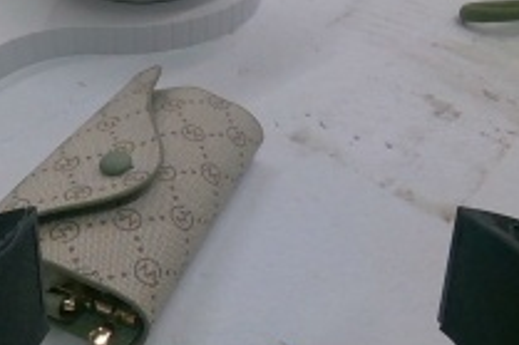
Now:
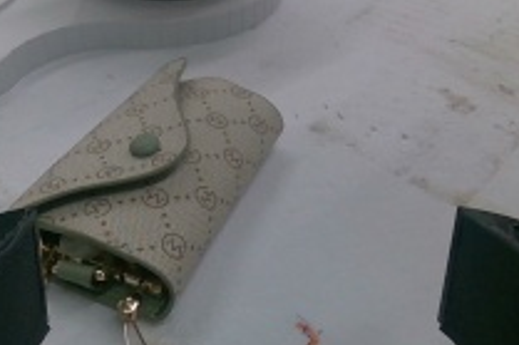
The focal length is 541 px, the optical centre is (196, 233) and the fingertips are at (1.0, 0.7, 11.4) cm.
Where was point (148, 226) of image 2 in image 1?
[119, 251]
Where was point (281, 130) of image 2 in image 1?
[261, 141]
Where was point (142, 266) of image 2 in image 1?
[114, 296]
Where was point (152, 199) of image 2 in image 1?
[124, 221]
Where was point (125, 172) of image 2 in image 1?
[94, 192]
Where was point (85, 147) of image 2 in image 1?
[53, 164]
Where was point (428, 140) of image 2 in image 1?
[413, 149]
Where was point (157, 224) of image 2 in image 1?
[129, 249]
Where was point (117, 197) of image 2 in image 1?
[87, 219]
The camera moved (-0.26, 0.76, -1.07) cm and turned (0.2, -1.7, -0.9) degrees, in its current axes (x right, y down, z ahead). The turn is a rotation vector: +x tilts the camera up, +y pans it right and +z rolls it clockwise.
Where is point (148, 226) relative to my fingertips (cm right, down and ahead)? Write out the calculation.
Match in image 1: (119, 251)
Lens distortion: small
Without the rotation = (119, 251) rotated by (-0.2, 1.7, 0.9) degrees = (135, 252)
Parallax in y = 252 - 226 = 26 px
Pixels from centre = 252 - 233 = 19 px
Depth = (focal length × move down - pixels from centre × move ahead) / parallax = (541 × 0.76 - 19 × (-1.07)) / 26 = (411.16 - (-20.33)) / 26 = 431.49 / 26 = 16.6 cm
Right of the camera = (x - centre x) × depth / focal length = (148 - 196) × 16.6 / 541 = -1.5 cm
Down from the camera = (y - centre y) × depth / focal length = (226 - 233) × 16.6 / 541 = -0.2 cm
From the fingertips = (right, down, depth) - fingertips = (-1.5, -0.2, 16.6) - (1.0, 0.7, 11.4) = (-2.5, -0.9, 5.2) cm
Is that point where the fingertips would close? no
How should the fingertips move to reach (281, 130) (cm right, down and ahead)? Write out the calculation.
Match in image 1: (261, 141)
Lens distortion: small
Without the rotation = (261, 141) rotated by (-0.2, 1.7, 0.9) degrees = (279, 144)
Parallax in y = 144 - 130 = 14 px
Pixels from centre = 144 - 233 = -89 px
Depth = (focal length × move down - pixels from centre × move ahead) / parallax = (541 × 0.76 - (-89) × (-1.07)) / 14 = (411.16 - 95.23) / 14 = 315.93 / 14 = 22.6 cm
Right of the camera = (x - centre x) × depth / focal length = (281 - 196) × 22.6 / 541 = 3.6 cm
Down from the camera = (y - centre y) × depth / focal length = (130 - 233) × 22.6 / 541 = -4.3 cm
From the fingertips = (right, down, depth) - fingertips = (3.6, -4.3, 22.6) - (1.0, 0.7, 11.4) = (2.6, -5.0, 11.2) cm
Is that point where the fingertips would close? no
